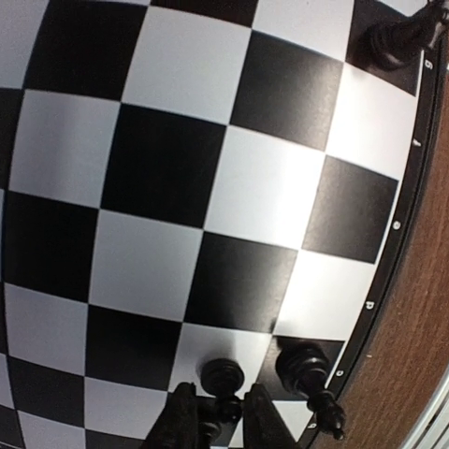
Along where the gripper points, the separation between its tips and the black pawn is 0.9 cm.
